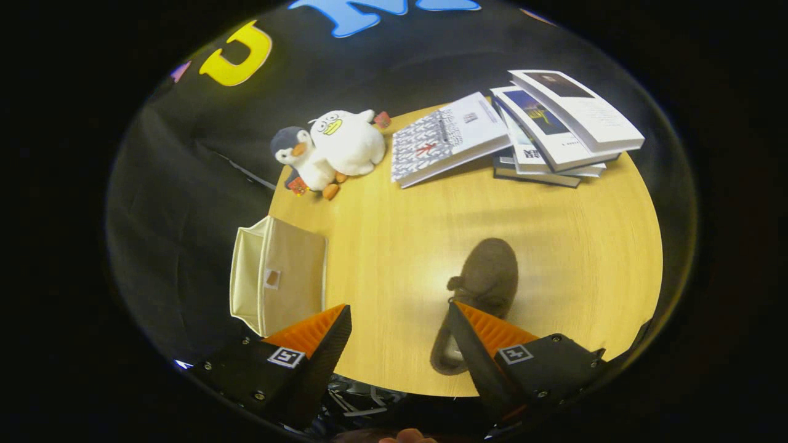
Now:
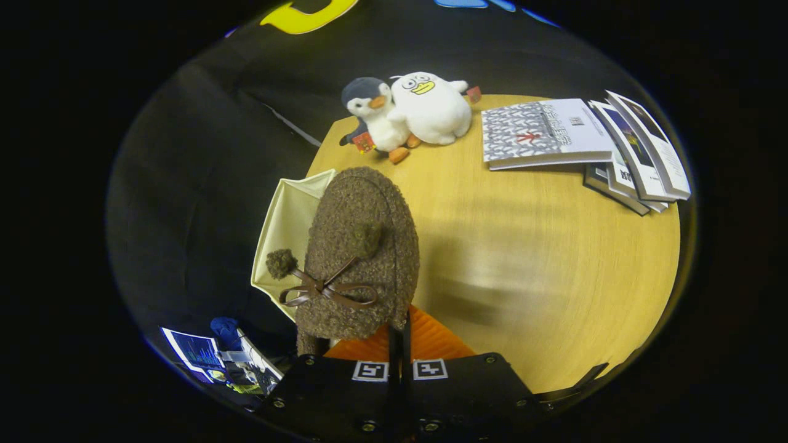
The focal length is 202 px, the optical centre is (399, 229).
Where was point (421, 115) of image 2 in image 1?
[336, 153]
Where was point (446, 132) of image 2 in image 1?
[362, 162]
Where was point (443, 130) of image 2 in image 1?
[358, 162]
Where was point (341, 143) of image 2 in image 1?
[286, 187]
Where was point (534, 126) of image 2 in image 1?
[432, 136]
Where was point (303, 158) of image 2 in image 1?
[263, 202]
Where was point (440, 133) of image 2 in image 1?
[357, 164]
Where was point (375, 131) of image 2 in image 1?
[305, 174]
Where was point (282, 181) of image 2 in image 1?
[239, 229]
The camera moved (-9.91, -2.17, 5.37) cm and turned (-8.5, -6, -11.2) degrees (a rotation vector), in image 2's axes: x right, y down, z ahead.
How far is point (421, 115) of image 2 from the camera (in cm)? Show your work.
Same point in image 1: (336, 153)
Lens distortion: too large to triangulate
Estimated depth ≈ 33.1 cm
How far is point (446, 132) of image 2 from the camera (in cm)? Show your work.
Same point in image 1: (362, 162)
Lens distortion: too large to triangulate
Estimated depth ≈ 37.0 cm
